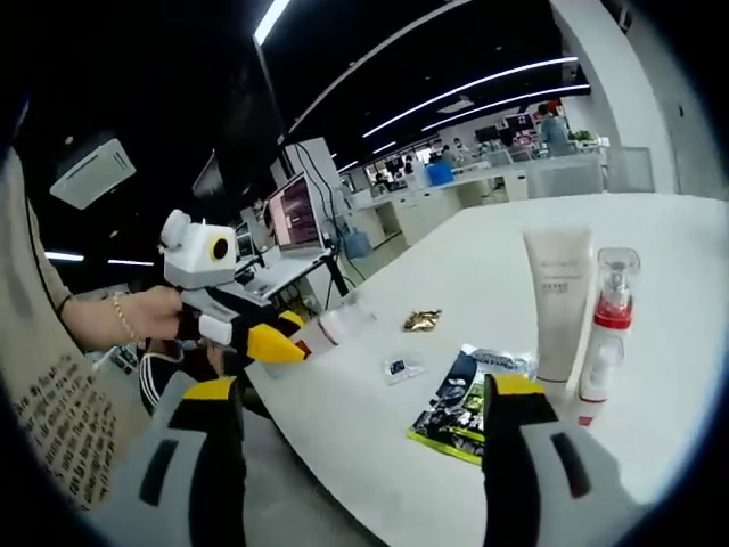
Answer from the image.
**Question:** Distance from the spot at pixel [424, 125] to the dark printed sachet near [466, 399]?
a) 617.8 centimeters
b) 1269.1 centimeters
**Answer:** a

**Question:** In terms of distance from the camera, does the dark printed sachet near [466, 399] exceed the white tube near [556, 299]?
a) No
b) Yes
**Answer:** b

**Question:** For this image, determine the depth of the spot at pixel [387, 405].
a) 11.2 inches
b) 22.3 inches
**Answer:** a

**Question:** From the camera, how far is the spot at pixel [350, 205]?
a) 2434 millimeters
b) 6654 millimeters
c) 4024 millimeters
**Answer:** c

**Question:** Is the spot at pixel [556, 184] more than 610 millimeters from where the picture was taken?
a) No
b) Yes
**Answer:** b

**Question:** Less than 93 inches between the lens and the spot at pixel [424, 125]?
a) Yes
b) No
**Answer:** b

